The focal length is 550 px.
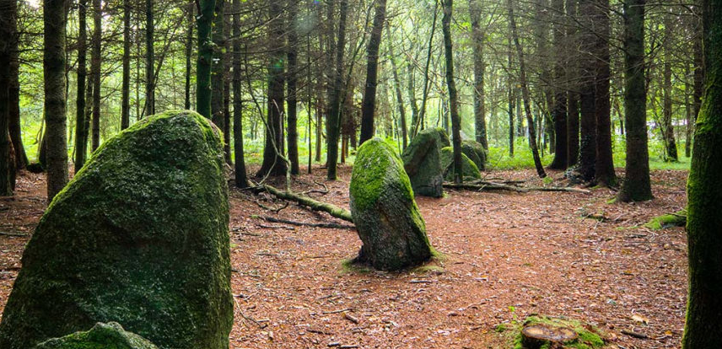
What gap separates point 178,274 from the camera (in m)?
3.65

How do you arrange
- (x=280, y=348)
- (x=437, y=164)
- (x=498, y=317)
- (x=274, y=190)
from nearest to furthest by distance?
(x=280, y=348), (x=498, y=317), (x=274, y=190), (x=437, y=164)

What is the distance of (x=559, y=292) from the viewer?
293 inches

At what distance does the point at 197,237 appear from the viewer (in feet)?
12.4

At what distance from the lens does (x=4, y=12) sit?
10693 mm

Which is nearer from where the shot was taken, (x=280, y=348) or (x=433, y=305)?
(x=280, y=348)

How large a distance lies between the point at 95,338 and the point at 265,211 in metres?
10.1

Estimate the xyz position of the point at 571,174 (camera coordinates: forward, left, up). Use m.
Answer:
(18.46, -5.99, -0.06)

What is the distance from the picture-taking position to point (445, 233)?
11257mm

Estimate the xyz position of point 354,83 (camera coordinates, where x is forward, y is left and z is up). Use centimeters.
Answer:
(2674, 55, 422)

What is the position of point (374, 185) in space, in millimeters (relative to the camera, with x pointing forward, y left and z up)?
(8760, -117, -173)

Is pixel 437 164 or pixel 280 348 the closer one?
pixel 280 348

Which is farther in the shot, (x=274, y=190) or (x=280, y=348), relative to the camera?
(x=274, y=190)

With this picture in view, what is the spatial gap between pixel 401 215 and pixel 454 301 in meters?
1.77

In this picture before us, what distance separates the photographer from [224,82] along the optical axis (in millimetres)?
17392

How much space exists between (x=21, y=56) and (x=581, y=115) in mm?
16049

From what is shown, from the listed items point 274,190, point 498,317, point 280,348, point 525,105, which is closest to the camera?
point 280,348

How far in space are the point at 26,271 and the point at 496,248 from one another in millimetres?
7865

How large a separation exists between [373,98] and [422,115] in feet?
11.2

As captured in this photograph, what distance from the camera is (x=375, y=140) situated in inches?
374

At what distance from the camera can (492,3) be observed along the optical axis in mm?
22333

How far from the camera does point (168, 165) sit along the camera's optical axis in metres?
3.84

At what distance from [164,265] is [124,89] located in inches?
534
